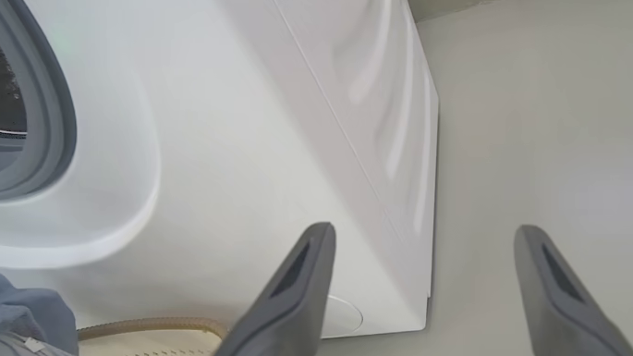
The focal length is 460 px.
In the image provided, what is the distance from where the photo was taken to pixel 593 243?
444 mm

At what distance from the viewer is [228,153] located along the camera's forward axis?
314 millimetres

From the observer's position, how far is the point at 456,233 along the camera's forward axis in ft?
1.777

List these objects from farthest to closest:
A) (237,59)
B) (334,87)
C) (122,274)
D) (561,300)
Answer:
(122,274) > (334,87) > (237,59) > (561,300)

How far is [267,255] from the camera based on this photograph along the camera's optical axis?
1.306 ft

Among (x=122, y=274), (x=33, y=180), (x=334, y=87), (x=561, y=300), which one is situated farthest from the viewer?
(x=122, y=274)

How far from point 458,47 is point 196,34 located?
68.2 centimetres

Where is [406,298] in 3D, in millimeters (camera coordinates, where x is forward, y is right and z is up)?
(414, 81, -109)

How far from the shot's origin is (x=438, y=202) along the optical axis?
1.927ft

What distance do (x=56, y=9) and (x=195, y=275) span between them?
0.802ft

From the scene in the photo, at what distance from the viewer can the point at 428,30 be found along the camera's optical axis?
0.925 metres

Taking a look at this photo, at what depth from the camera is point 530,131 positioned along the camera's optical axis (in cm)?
59.6

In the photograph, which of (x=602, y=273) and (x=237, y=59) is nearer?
(x=237, y=59)

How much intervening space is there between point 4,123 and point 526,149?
22.69 inches

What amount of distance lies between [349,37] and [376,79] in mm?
60

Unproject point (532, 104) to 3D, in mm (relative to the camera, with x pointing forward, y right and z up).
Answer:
(632, 316, 108)

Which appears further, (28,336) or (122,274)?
(122,274)

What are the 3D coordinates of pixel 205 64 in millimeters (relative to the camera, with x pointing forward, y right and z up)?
(264, -58, 62)

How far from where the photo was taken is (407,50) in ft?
1.870

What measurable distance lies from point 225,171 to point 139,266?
175 mm

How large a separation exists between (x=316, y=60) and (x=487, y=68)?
0.522 meters

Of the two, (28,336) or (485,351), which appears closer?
(28,336)

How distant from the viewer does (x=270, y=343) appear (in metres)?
0.073
